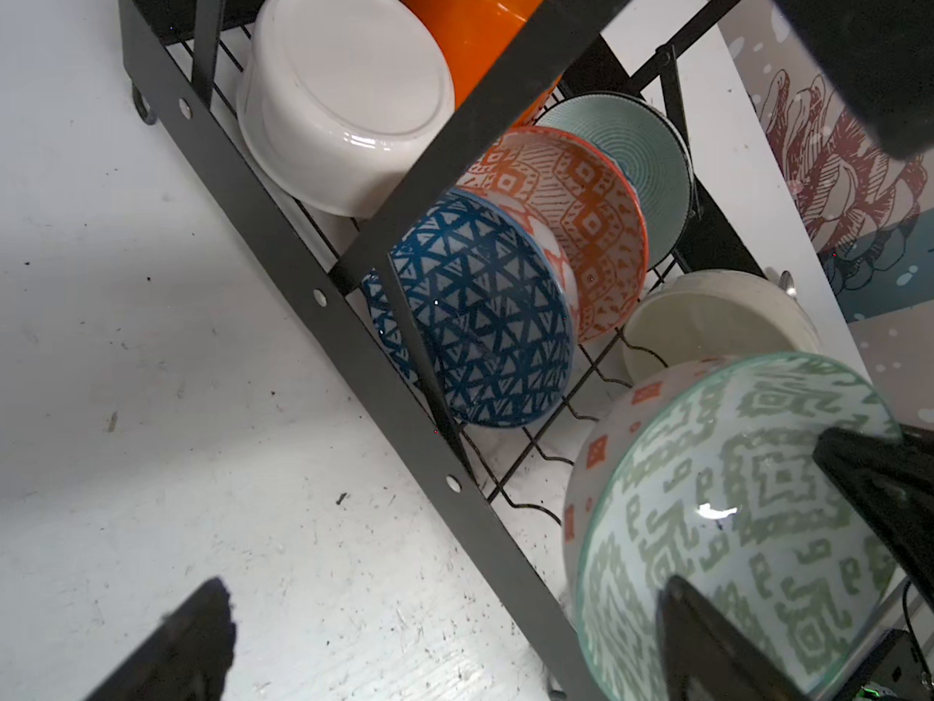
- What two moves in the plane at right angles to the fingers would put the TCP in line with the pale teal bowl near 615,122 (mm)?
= right 105; up 50
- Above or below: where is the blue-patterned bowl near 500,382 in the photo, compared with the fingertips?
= above
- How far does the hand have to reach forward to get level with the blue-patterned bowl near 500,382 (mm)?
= 151
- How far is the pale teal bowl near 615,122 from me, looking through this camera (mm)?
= 291
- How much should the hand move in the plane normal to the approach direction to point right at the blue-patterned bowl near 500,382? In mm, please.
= right 33; down 55
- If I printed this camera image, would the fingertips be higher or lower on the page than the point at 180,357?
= lower
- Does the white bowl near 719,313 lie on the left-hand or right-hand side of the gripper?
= right
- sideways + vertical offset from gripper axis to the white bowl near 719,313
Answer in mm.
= right 167; down 44
